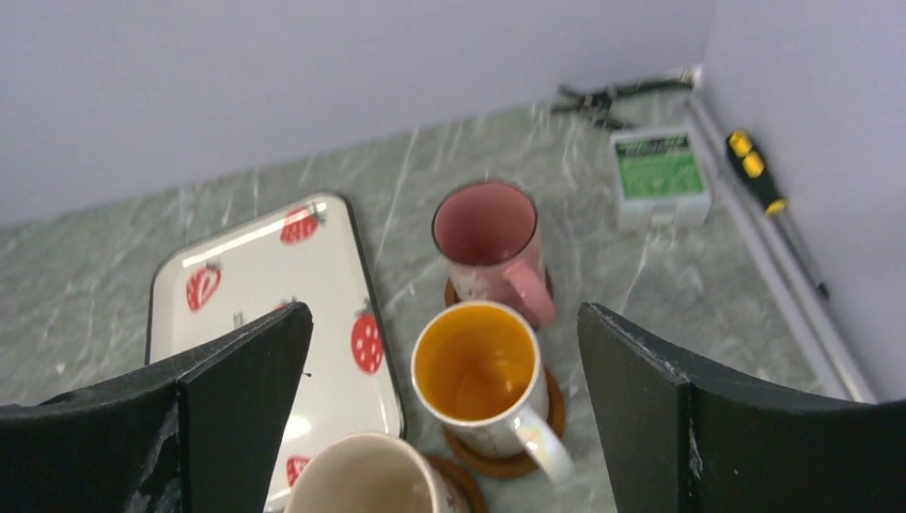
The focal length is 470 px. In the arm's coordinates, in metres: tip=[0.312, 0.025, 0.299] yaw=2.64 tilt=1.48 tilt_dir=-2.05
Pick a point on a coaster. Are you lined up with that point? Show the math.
Coaster: at (511, 467)
Spot straight below the gripper: (531, 470)
Gap right in the picture ≈ -0.016 m
Gap up in the picture ≈ 0.003 m
Picture right, in the arm's axes = (cos(yaw), sin(yaw)) = (cos(2.64), sin(2.64)) = (-0.877, 0.481)
Picture up, in the arm's axes = (-sin(yaw), cos(yaw)) = (-0.481, -0.877)
Move = gap right * picture right + gap up * picture up = -0.016 * (-0.877, 0.481) + 0.003 * (-0.481, -0.877) = (0.013, -0.010) m
New position = tip + move = (0.312, 0.025) + (0.013, -0.010) = (0.325, 0.015) m
Distance to move = sqrt(0.013^2 + (-0.010)^2) = 0.016 m
Lined up (within 0.02 m)? 0.016 < 0.02, so yes
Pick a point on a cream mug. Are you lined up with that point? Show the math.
Cream mug: at (480, 382)
Spot straight below the gripper: (531, 470)
Gap right in the picture ≈ -0.039 m
Gap up in the picture ≈ 0.072 m
Picture right, in the arm's axes = (cos(yaw), sin(yaw)) = (cos(2.64), sin(2.64)) = (-0.877, 0.481)
Picture up, in the arm's axes = (-sin(yaw), cos(yaw)) = (-0.481, -0.877)
Move = gap right * picture right + gap up * picture up = -0.039 * (-0.877, 0.481) + 0.072 * (-0.481, -0.877) = (0.000, -0.082) m
New position = tip + move = (0.312, 0.025) + (0.000, -0.082) = (0.312, -0.057) m
Distance to move = sqrt(0.000^2 + (-0.082)^2) = 0.082 m
Lined up (within 0.02 m)? 0.082 >= 0.02, so no
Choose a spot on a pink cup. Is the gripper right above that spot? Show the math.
Pink cup: at (485, 232)
Spot straight below the gripper: (531, 470)
Gap right in the picture ≈ -0.018 m
Gap up in the picture ≈ 0.182 m
Picture right, in the arm's axes = (cos(yaw), sin(yaw)) = (cos(2.64), sin(2.64)) = (-0.877, 0.481)
Picture up, in the arm's axes = (-sin(yaw), cos(yaw)) = (-0.481, -0.877)
Move = gap right * picture right + gap up * picture up = -0.018 * (-0.877, 0.481) + 0.182 * (-0.481, -0.877) = (-0.072, -0.168) m
New position = tip + move = (0.312, 0.025) + (-0.072, -0.168) = (0.240, -0.143) m
Distance to move = sqrt((-0.072)^2 + (-0.168)^2) = 0.183 m
Lined up (within 0.02 m)? 0.183 >= 0.02, so no
